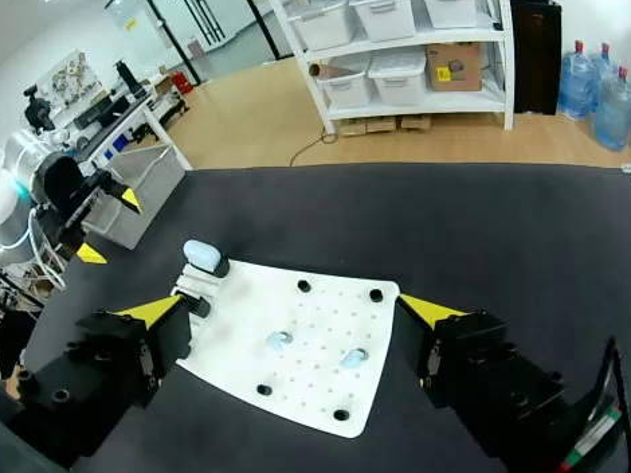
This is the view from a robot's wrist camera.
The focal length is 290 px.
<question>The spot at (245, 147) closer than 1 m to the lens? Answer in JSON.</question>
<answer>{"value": false}</answer>
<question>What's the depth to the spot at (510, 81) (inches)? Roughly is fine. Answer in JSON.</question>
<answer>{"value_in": 41}</answer>
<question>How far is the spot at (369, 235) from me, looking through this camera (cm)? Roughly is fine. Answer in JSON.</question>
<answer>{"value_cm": 33}</answer>
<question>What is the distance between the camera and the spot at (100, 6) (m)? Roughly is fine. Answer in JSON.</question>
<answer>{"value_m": 2.46}</answer>
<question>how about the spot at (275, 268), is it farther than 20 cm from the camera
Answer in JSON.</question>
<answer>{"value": true}</answer>
